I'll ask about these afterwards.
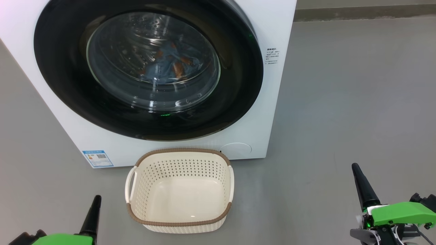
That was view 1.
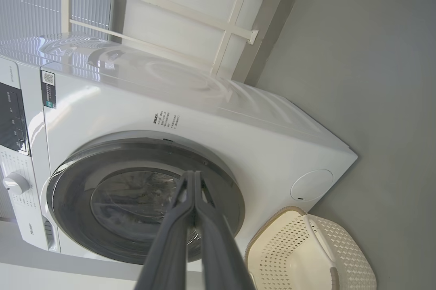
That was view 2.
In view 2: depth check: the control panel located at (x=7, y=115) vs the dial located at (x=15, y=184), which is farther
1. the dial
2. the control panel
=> 1
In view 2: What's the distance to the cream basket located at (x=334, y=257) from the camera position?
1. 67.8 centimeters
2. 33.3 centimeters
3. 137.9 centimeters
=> 2
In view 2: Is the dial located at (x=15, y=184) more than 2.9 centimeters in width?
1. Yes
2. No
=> 1
